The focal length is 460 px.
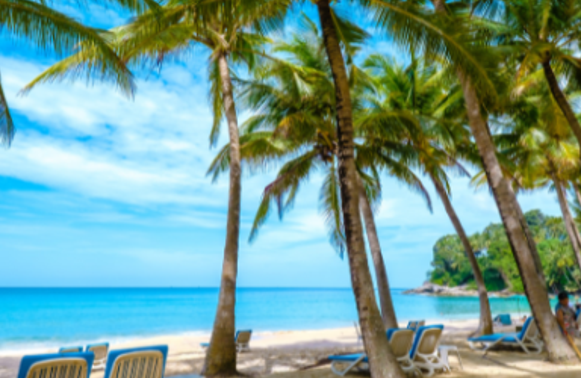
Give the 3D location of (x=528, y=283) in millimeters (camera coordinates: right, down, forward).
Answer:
(4477, 1808, 8925)

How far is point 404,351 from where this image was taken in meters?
7.95

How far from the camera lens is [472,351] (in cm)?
1122

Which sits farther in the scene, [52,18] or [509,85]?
[509,85]

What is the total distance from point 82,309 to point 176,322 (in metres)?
23.4

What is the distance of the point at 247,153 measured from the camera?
1309cm

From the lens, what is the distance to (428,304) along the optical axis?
7306 cm

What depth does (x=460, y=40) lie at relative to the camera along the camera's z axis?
6.78 meters

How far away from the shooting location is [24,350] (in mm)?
19274

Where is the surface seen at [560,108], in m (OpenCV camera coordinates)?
(6.59, -1.97, 11.72)

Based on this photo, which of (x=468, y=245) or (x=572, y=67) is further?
(x=468, y=245)

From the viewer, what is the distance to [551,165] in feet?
57.9

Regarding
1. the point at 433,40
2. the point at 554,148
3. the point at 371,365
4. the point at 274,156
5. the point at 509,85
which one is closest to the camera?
the point at 371,365

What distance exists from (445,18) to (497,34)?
5610 mm

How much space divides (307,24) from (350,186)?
740 centimetres

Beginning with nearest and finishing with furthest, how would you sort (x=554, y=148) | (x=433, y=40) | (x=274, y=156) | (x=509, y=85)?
(x=433, y=40) < (x=509, y=85) < (x=274, y=156) < (x=554, y=148)

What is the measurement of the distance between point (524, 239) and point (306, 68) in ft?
22.1

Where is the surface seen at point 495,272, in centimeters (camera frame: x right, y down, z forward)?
(3207, 1340, 7416)

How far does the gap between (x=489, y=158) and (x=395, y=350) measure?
4.20 meters

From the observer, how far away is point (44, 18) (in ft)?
21.7

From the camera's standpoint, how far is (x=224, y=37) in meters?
10.1

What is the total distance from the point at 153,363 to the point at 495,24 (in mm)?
10712
